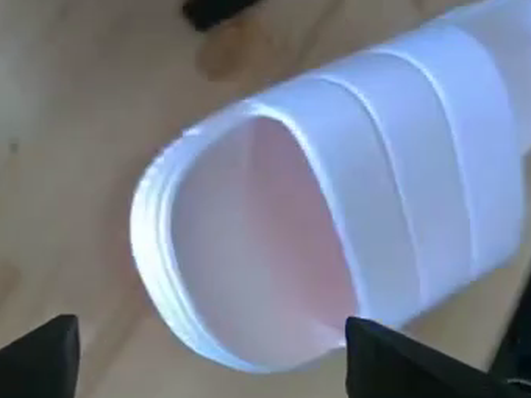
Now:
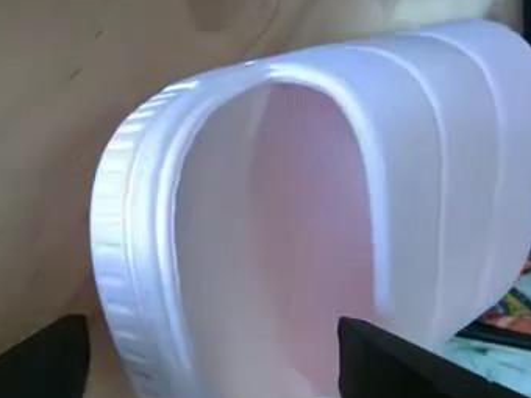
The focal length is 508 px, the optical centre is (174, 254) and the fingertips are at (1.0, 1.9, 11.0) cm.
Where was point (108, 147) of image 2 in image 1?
[139, 185]
